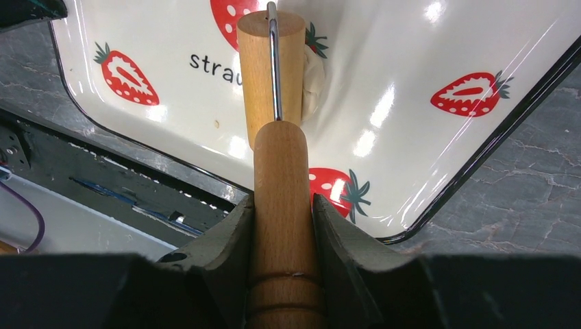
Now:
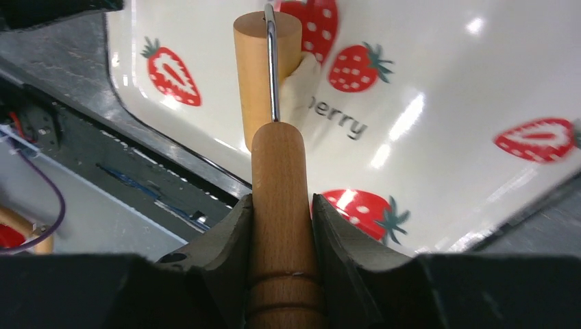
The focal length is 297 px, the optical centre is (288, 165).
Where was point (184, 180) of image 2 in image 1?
[157, 182]
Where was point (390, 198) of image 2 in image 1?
[350, 171]
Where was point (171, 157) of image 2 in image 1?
[140, 161]
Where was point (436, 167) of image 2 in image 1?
[384, 134]
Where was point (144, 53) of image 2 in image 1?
[96, 59]
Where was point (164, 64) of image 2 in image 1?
[117, 68]
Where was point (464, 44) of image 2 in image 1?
[385, 12]
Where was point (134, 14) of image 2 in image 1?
[81, 19]
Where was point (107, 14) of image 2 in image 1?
[53, 22]
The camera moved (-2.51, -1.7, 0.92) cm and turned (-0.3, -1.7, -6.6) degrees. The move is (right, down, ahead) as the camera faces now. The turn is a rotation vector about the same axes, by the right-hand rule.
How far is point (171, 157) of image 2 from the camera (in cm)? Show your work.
In image 1: (140, 161)
Lens distortion: small
With the camera's turn undone = (140, 161) rotated by (0.3, 1.7, 6.6) degrees = (152, 143)
Disparity in x = 152 - 171 = -19 px
Pixels from centre = 152 - 288 = -136 px
Depth = (focal length · move right - pixels from centre · move ahead) / disparity = (297 · (-2.51) - (-136) · 0.92) / (-19) = (-745.47 - (-125.12)) / (-19) = -620.35 / (-19) = 32.6 cm
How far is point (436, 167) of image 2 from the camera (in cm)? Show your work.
In image 1: (384, 134)
Lens distortion: small
With the camera's turn undone = (384, 134) rotated by (0.3, 1.7, 6.6) degrees = (397, 144)
Disparity in x = 397 - 436 = -39 px
Pixels from centre = 397 - 288 = 109 px
Depth = (focal length · move right - pixels from centre · move ahead) / disparity = (297 · (-2.51) - 109 · 0.92) / (-39) = (-745.47 - 100.28) / (-39) = -845.75 / (-39) = 21.7 cm
